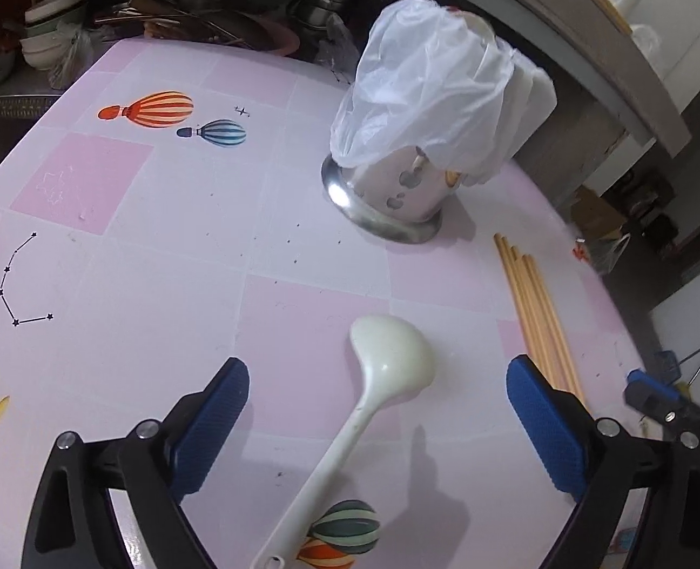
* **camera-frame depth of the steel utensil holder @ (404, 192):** 23.4 cm
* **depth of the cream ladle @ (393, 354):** 17.9 cm
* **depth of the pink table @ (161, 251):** 18.0 cm
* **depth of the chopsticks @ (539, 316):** 28.4 cm
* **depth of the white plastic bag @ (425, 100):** 15.7 cm
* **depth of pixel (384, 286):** 23.4 cm
